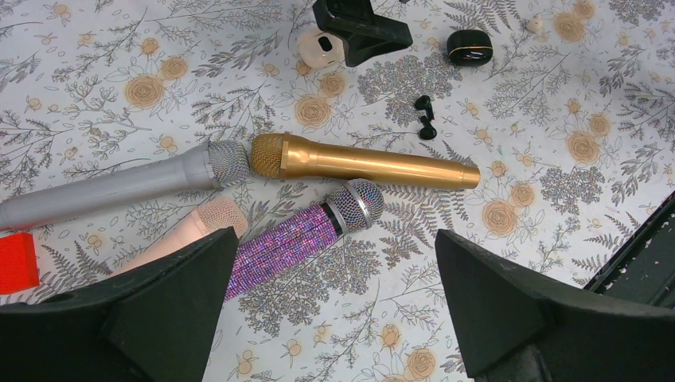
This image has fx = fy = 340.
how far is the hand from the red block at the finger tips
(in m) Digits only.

0.329

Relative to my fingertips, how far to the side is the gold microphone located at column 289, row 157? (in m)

left: 0.044

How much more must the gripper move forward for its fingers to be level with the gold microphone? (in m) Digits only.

0.150

